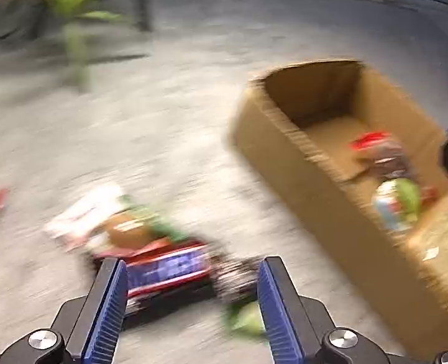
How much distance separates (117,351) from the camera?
0.182m

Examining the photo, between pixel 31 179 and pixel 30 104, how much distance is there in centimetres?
7.9

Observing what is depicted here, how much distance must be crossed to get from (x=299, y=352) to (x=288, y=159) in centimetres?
18.4

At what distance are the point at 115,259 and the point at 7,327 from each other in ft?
0.360

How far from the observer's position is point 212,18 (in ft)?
1.515

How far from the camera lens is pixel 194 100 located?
33.6cm

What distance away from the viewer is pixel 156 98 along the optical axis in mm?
322

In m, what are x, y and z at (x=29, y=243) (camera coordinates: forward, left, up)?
(0.203, 0.114, -0.037)

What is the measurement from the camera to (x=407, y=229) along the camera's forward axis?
0.290m

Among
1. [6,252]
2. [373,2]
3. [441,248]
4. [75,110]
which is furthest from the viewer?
[373,2]

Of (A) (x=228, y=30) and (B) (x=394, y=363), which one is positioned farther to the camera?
(A) (x=228, y=30)

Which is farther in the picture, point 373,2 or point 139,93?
point 373,2

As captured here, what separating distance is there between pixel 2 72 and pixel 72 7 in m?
0.086

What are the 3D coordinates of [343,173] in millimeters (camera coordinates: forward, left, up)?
(323, -104, 7)

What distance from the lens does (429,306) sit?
7.70 inches

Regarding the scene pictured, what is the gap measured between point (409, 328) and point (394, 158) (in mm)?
159

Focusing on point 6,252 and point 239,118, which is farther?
point 239,118

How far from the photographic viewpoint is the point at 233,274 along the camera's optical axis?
8.78 inches

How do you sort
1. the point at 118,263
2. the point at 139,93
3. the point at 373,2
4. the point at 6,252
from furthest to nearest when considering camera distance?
the point at 373,2 → the point at 139,93 → the point at 6,252 → the point at 118,263

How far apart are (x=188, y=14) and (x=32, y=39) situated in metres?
0.205

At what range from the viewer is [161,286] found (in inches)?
7.70

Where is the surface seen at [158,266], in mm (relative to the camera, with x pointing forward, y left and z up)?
(201, 35, -46)

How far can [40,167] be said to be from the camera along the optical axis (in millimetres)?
239
